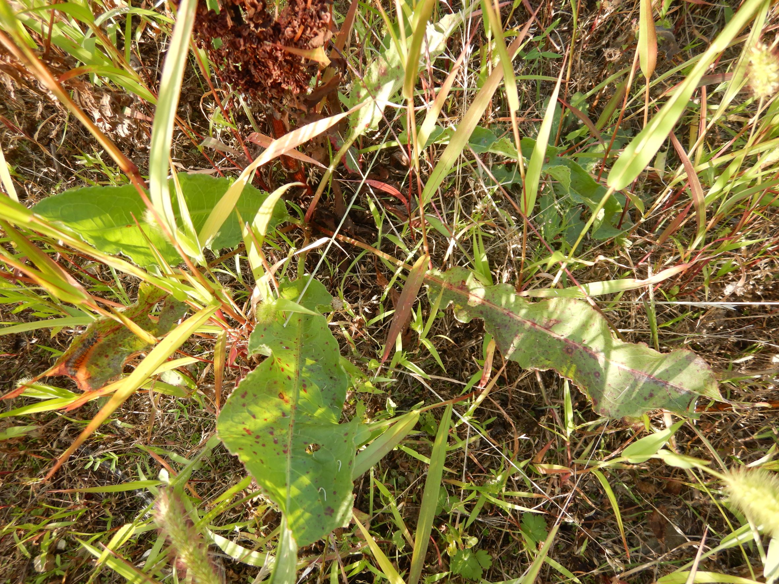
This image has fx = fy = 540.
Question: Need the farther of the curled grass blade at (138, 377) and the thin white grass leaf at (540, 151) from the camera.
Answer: the thin white grass leaf

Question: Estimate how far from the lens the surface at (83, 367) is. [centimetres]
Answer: ~31 centimetres

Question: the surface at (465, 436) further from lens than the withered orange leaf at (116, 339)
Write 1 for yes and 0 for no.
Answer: 1

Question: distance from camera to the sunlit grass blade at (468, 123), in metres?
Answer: ~0.29 metres

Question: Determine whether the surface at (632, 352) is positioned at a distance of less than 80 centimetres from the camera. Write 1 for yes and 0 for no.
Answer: 1

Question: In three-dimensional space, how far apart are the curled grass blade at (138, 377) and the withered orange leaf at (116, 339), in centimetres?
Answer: ~9 centimetres

